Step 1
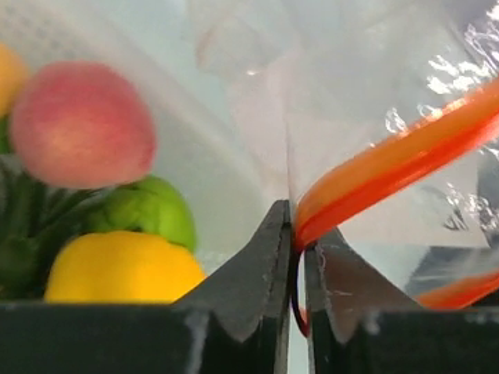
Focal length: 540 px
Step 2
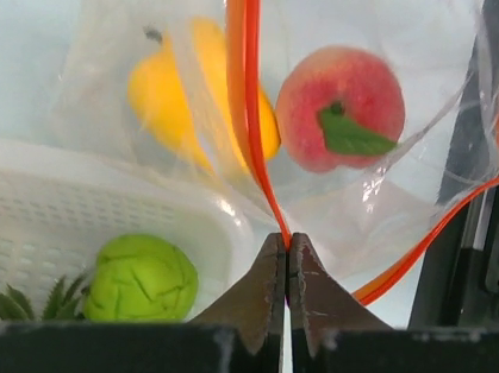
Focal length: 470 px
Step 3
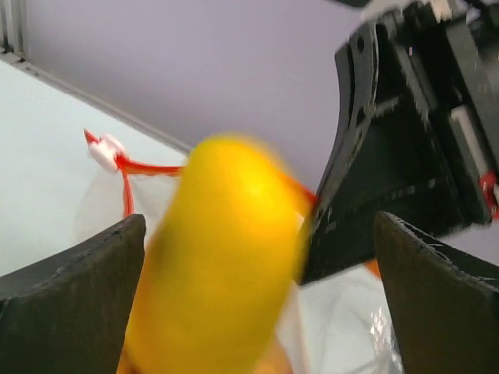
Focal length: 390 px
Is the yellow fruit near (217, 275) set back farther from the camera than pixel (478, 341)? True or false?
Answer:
true
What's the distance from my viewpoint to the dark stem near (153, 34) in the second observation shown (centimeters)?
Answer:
38 cm
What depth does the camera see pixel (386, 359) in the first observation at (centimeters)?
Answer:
4 cm
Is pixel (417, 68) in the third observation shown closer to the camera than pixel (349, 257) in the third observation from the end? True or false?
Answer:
false
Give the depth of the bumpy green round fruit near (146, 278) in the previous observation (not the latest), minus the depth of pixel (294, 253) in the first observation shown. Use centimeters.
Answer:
17 cm
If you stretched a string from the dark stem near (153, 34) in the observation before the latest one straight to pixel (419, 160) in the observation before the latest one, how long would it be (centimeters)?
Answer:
25 cm
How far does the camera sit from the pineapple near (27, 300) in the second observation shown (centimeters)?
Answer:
30 cm
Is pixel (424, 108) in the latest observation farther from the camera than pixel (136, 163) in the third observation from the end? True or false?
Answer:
false
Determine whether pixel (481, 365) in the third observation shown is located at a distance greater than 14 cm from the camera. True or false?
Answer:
false
